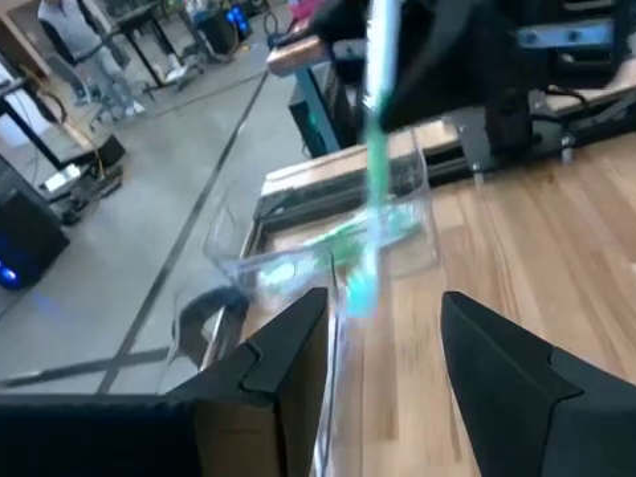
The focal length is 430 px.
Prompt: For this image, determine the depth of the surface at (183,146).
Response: around 3.938 m

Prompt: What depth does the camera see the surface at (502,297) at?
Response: around 0.397 m

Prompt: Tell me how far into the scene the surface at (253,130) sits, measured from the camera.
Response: around 3.554 m

